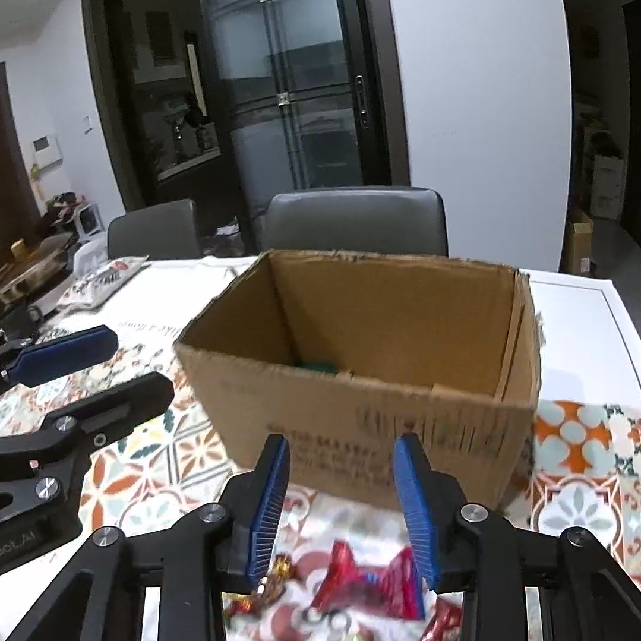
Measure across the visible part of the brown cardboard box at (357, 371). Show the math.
Physical size ≈ 19.8 cm
Opposite edges: (352, 498), (362, 255)
Size in pixels = √((362 - 352)² + (498 - 255)²) = 243 px
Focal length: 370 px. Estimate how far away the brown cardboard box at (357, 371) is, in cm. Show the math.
Depth = focal length · physical size / size in pixels = 370 · 19.8 / 243 = 30.1 cm
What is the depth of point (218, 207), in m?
2.444
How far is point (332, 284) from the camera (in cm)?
32.5
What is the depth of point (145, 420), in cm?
12.1
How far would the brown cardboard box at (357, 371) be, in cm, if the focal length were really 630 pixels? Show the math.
Depth = focal length · physical size / size in pixels = 630 · 19.8 / 243 = 51.3 cm
